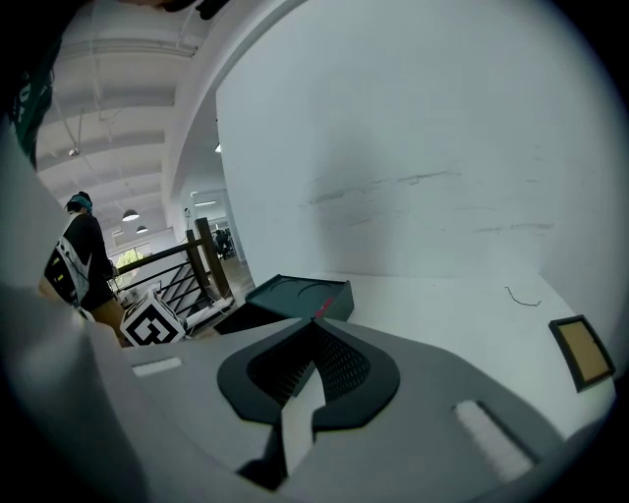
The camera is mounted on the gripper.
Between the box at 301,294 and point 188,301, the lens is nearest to the box at 301,294.
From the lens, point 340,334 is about 8 centimetres away.
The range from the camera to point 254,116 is 56 centimetres.
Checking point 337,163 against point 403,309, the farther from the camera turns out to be point 337,163.
